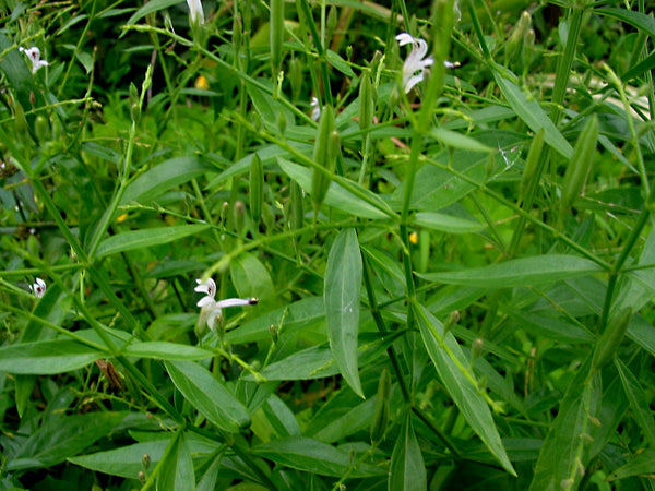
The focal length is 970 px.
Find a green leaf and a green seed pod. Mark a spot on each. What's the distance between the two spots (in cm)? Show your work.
Green leaf: at (520, 272), depth ≈ 16.6 cm
Green seed pod: at (322, 156), depth ≈ 16.0 cm
Offset across the image ≈ 3.9 cm
Depth offset = 16.6 - 16.0 = 0.6 cm
Straight-line distance = √(offset across the image² + depth offset²) = √(3.9² + 0.6²) = 3.9 cm
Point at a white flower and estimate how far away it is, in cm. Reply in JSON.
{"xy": [417, 60], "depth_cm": 17.3}
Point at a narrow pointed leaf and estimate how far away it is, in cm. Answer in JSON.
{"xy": [345, 304], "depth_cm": 16.8}
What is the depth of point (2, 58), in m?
0.218
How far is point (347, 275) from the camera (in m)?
0.170
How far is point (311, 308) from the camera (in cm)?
19.4
